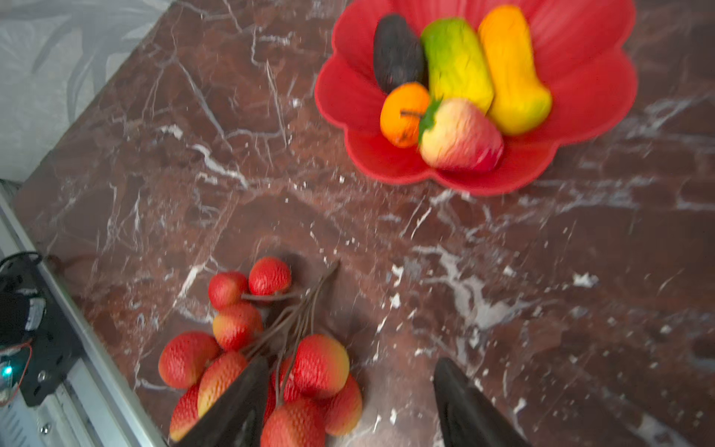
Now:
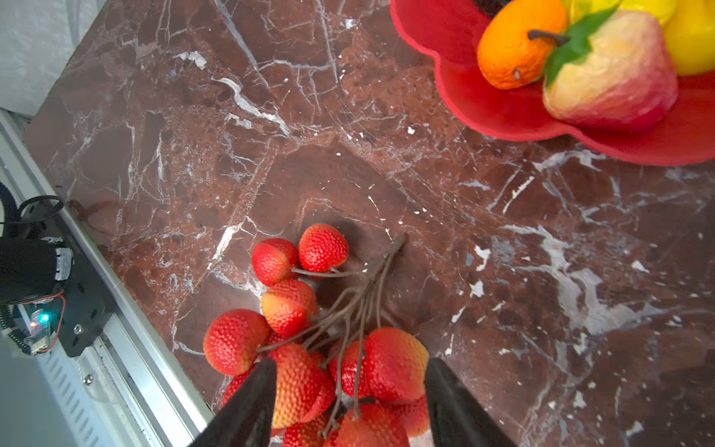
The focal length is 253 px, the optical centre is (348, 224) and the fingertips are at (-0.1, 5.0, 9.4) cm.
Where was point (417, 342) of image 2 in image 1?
[337, 345]
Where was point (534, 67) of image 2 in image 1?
[415, 132]
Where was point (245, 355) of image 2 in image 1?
[193, 368]
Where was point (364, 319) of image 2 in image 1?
[300, 333]
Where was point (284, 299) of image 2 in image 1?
[230, 318]
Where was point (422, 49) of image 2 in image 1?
[335, 122]
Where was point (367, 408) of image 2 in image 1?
[291, 400]
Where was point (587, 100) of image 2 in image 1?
[441, 154]
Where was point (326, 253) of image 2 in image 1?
[269, 279]
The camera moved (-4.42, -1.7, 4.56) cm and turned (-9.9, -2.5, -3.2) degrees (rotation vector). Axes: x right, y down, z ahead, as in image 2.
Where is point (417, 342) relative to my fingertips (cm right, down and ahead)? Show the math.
Same point in image 1: (337, 345)
Lens distortion: small
Without the rotation = (337, 345) rotated by (9.9, 2.5, 3.2) degrees = (343, 294)
Shift in x = 343 - 417 = -74 px
Pixels from centre = 343 - 348 = -5 px
Depth = (focal length × move right - pixels from centre × move ahead) / shift = (253 × (-4.42) - (-5) × 4.56) / (-74) = (-1118.26 - (-22.8)) / (-74) = -1095.46 / (-74) = 14.8 cm
Right of the camera ≈ 4.1 cm
Down from the camera ≈ 6.5 cm
From the fingertips = (right, down, depth) - fingertips = (4.1, 6.5, 14.8) - (-0.1, 5.0, 9.4) = (4.2, 1.5, 5.4) cm
Would closing now pinch that exact spot? no
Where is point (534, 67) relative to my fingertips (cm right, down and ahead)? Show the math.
Same point in image 1: (415, 132)
Lens distortion: small
Without the rotation = (415, 132) rotated by (9.9, 2.5, 3.2) degrees = (440, 82)
Shift in x = 440 - 534 = -94 px
Pixels from centre = 440 - 348 = 92 px
Depth = (focal length × move right - pixels from centre × move ahead) / shift = (253 × (-4.42) - 92 × 4.56) / (-94) = (-1118.26 - 419.52) / (-94) = -1537.78 / (-94) = 16.4 cm
Right of the camera ≈ 12.1 cm
Down from the camera ≈ -9.6 cm
From the fingertips = (right, down, depth) - fingertips = (12.1, -9.6, 16.4) - (-0.1, 5.0, 9.4) = (12.2, -14.6, 7.0) cm
Would closing now pinch that exact spot? no
